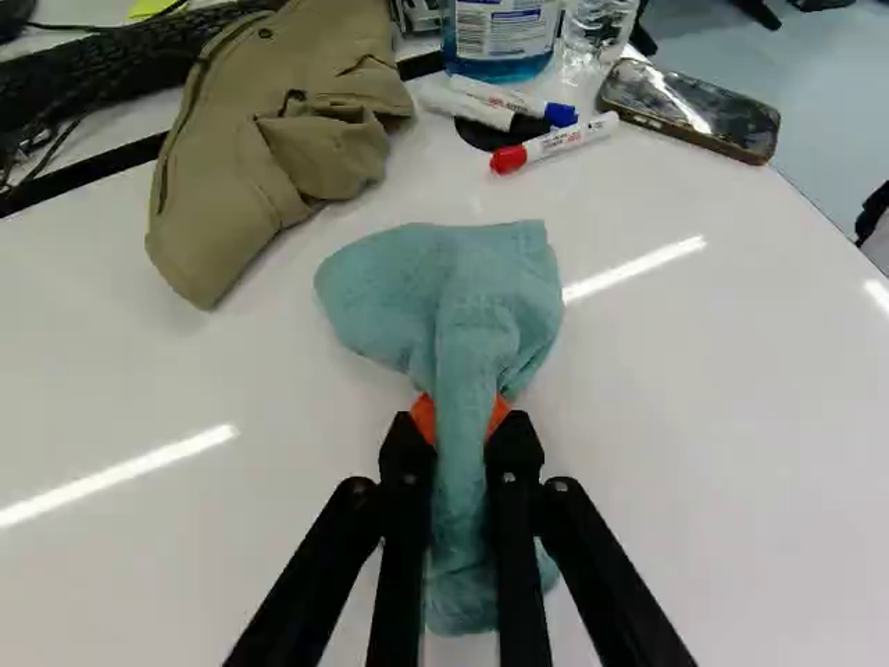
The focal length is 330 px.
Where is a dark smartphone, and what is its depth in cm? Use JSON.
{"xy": [692, 110], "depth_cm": 29.7}
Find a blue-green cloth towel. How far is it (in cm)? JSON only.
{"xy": [457, 298], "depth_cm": 14.1}
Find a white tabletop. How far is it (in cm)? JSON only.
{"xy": [721, 403], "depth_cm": 20.7}
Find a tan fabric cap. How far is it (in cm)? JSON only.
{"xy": [278, 145], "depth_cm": 24.3}
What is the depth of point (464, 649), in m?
0.161
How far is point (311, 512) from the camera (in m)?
0.186
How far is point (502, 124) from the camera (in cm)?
28.6
